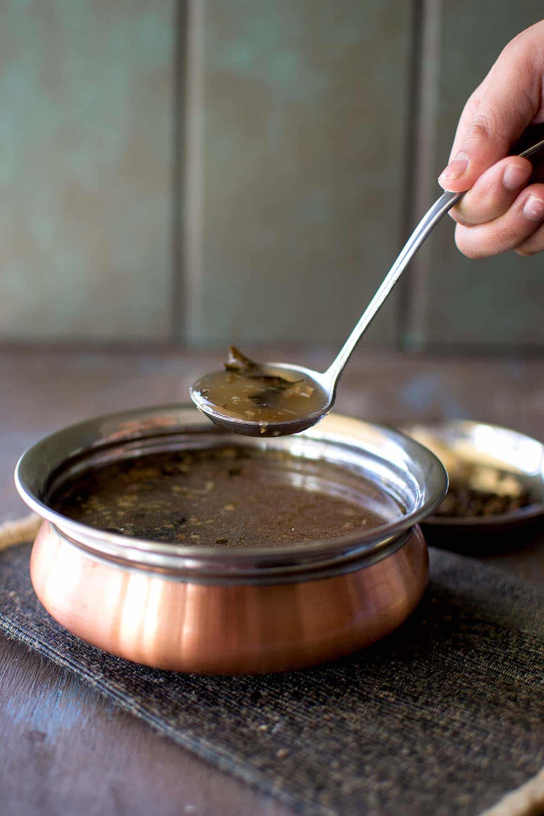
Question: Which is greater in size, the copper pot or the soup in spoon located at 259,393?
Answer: the copper pot

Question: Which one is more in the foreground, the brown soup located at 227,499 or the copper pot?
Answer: the copper pot

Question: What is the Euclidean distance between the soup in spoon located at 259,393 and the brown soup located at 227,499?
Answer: 4.4 centimeters

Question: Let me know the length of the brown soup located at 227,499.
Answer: 13.8 centimeters

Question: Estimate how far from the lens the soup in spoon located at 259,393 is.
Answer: 48.7 centimeters

